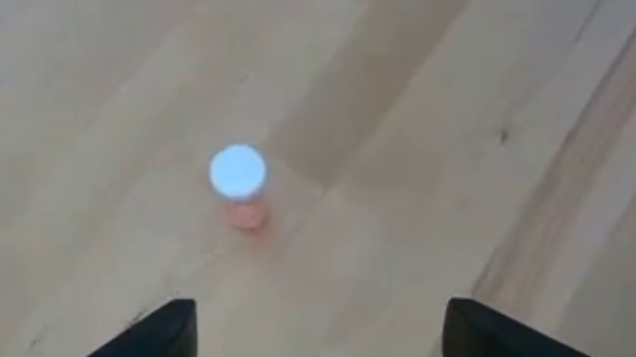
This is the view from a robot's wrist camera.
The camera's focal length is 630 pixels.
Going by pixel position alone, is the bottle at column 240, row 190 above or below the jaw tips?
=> above
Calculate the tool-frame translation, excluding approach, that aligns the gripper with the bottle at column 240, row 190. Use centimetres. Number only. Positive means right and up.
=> [-2.0, -2.9]
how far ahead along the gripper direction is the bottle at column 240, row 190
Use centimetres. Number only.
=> 18.7
